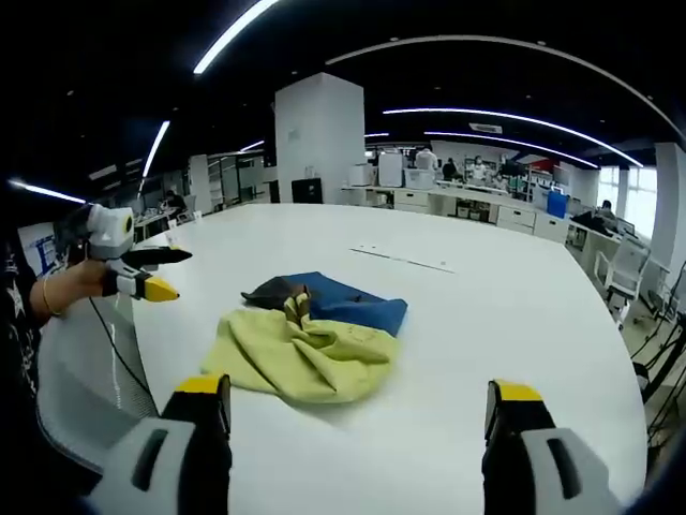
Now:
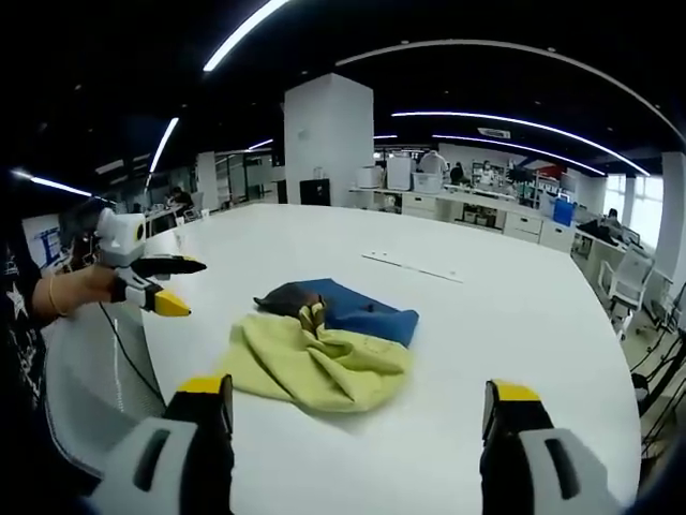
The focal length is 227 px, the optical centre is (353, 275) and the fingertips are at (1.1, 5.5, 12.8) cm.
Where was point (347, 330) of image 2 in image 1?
[332, 320]
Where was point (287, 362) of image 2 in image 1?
[272, 354]
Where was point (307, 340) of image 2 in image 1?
[291, 331]
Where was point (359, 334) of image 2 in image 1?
[344, 323]
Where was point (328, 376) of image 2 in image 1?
[312, 367]
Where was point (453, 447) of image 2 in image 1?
[447, 440]
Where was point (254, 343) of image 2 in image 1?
[240, 337]
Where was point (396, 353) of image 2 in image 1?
[381, 341]
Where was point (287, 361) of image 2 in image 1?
[273, 353]
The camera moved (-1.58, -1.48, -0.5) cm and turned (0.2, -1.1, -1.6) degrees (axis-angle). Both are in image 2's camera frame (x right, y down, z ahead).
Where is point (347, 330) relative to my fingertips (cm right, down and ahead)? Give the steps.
Match in image 1: (332, 320)
Lens distortion: small
Without the rotation = (332, 320) rotated by (-0.2, 1.1, 1.6) degrees = (335, 320)
Parallax in x = 335 - 347 = -12 px
Pixels from centre = 335 - 353 = -18 px
Depth = (focal length · move right - pixels from centre · move ahead) / parallax = (227 · (-1.58) - (-18) · (-0.5)) / (-12) = (-358.66 - 9) / (-12) = -367.66 / (-12) = 30.6 cm
Right of the camera ≈ -0.8 cm
Down from the camera ≈ 7.6 cm
Offset = (right, down, depth) - fingertips = (-0.8, 7.6, 30.6) - (1.1, 5.5, 12.8) = (-1.9, 2.1, 17.8) cm
Between the fingers? no
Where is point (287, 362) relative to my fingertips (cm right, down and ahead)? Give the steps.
Match in image 1: (272, 354)
Lens distortion: too large to triangulate
Estimated depth ≈ 27.8 cm
Right of the camera ≈ -8.7 cm
Down from the camera ≈ 11.5 cm
Offset = (right, down, depth) - fingertips = (-8.7, 11.5, 27.8) - (1.1, 5.5, 12.8) = (-9.8, 6.0, 15.0) cm
Between the fingers? no
